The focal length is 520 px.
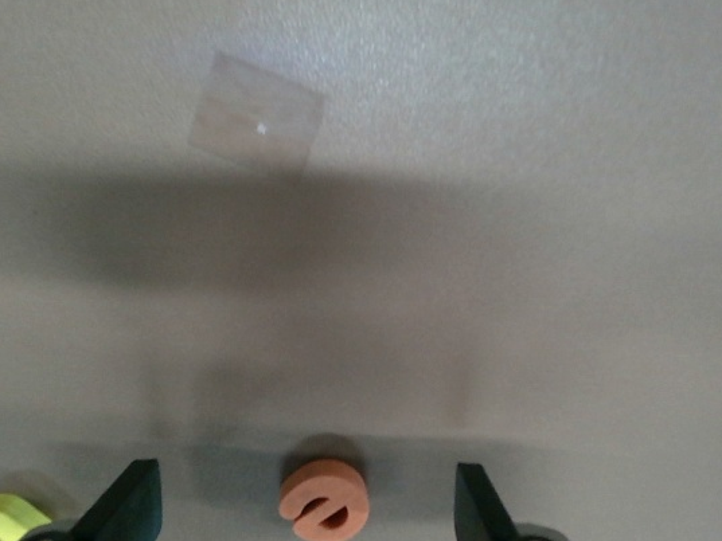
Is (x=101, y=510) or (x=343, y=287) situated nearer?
(x=101, y=510)

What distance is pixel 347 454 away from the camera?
0.518 ft

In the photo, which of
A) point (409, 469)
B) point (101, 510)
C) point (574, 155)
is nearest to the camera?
point (101, 510)

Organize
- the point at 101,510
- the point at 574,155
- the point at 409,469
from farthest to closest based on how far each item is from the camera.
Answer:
the point at 409,469, the point at 574,155, the point at 101,510

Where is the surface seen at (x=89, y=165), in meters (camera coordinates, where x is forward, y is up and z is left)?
(0.133, 0.027, 0.070)

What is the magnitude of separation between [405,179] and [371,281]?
0.029 m

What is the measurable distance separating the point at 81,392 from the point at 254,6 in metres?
0.117

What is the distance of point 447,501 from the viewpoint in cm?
16.4

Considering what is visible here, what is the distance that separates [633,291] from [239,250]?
112 millimetres

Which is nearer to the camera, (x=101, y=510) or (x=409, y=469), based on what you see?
(x=101, y=510)

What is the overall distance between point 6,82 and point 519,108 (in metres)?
0.129

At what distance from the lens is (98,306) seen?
142 millimetres

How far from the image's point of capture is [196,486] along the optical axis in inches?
6.21

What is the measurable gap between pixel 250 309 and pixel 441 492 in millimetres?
84

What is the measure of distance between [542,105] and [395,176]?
42 millimetres

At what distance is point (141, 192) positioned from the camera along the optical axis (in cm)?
13.6

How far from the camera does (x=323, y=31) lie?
0.423 ft

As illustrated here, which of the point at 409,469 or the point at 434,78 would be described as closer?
the point at 434,78

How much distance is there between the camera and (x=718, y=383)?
159 mm

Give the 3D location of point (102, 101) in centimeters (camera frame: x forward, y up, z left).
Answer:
(13.0, 4.3, 6.5)

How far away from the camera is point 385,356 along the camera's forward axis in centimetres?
15.1

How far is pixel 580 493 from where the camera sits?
0.166m

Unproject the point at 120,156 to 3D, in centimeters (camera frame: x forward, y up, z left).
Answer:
(13.3, 3.0, 6.2)
